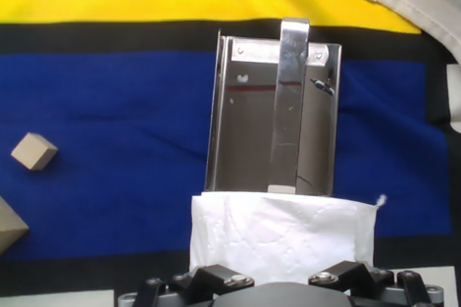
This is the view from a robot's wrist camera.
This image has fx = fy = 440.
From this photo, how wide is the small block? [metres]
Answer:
That'd be about 0.024 meters.
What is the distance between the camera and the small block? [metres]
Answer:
Close to 0.325 meters.
